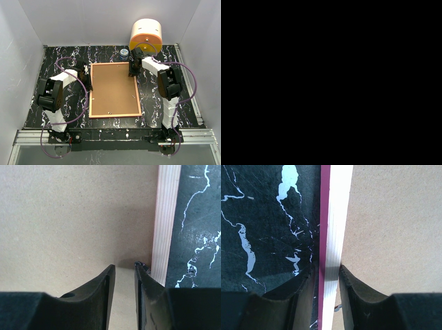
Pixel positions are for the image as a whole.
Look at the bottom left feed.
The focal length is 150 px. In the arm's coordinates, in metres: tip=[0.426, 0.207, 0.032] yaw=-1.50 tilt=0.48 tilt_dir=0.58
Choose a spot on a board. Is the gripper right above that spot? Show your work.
Board: at (64, 213)
Spot straight below the gripper: (126, 262)
Offset right in the picture ≈ -0.061 m
Offset up in the picture ≈ 0.049 m
Picture right, in the arm's axes = (cos(yaw), sin(yaw)) = (cos(-1.50), sin(-1.50)) = (0.071, -0.997)
Picture up, in the arm's axes = (-sin(yaw), cos(yaw)) = (0.997, 0.071)
Move = offset right * picture right + offset up * picture up = -0.061 * (0.071, -0.997) + 0.049 * (0.997, 0.071) = (0.045, 0.064) m
Goal = tip + move = (0.426, 0.207) + (0.045, 0.064) = (0.471, 0.271) m
Length of the move = sqrt(0.045^2 + 0.064^2) = 0.078 m
Lined up (within 0.02 m)? 0.078 >= 0.02, so no
